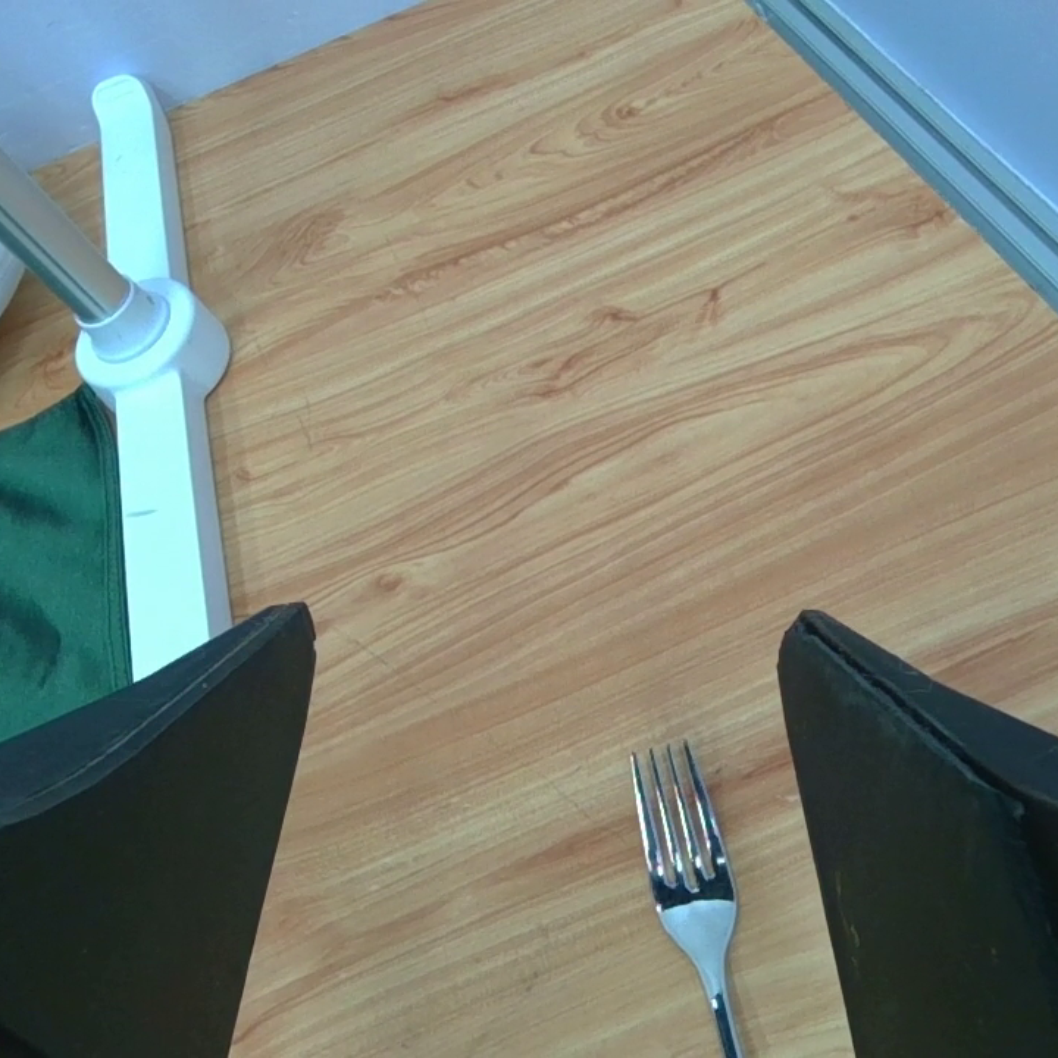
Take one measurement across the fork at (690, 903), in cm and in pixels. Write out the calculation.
Actual size ≈ 2.3 cm
Opposite edges: (657, 912), (735, 893)
Size in the image = √((735 − 657)² + (912 − 893)²) = 80 px
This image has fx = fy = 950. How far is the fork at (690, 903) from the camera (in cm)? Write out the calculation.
Distance = focal length × actual size ÷ size in the image = 950 × 2.3 ÷ 80 = 27.3 cm
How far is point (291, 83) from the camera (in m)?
0.502
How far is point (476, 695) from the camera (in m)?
0.310
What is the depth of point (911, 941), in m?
0.096
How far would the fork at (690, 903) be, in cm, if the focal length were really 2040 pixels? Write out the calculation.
Distance = focal length × actual size ÷ size in the image = 2040 × 2.3 ÷ 80 = 58.6 cm
